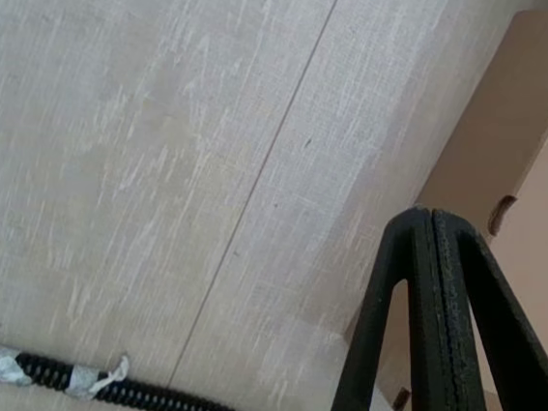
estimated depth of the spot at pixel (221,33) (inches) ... 19
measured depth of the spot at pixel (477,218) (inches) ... 17
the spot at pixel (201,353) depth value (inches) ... 21
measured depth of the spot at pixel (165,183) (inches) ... 20
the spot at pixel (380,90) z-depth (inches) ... 20
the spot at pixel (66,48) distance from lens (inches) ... 19
